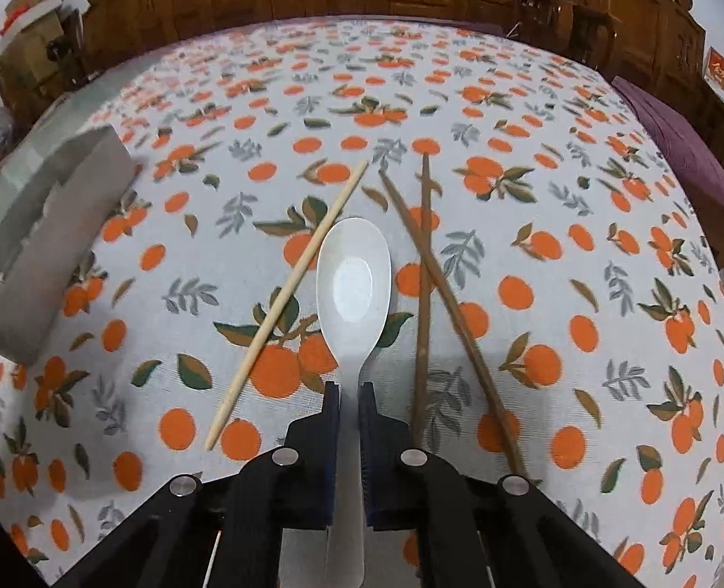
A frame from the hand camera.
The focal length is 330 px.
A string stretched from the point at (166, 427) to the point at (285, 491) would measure 101 mm.
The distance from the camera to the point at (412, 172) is 205 mm.
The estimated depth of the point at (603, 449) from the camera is 115 mm.
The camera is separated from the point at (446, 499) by 61 mm.
